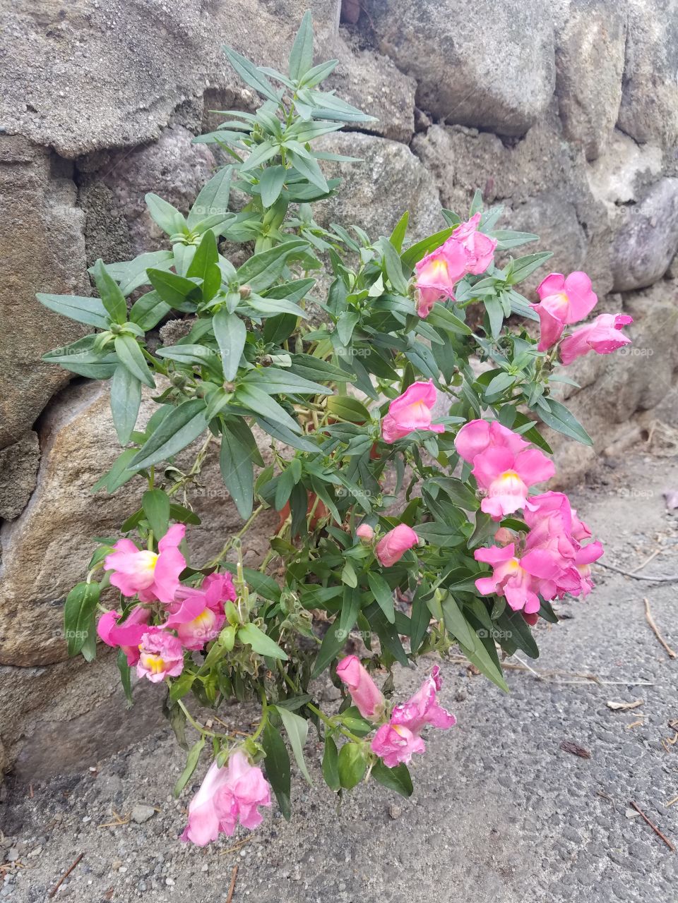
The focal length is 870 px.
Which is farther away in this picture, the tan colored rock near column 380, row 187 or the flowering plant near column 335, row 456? The tan colored rock.
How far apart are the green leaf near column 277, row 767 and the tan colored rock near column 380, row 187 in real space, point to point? ~52.4 centimetres.
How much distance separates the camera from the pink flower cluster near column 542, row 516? ~50.8 centimetres.
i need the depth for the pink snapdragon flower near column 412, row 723 ~51.1 centimetres.
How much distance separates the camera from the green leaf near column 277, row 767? ~54.2 centimetres.
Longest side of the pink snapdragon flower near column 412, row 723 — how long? ~5.8 centimetres.
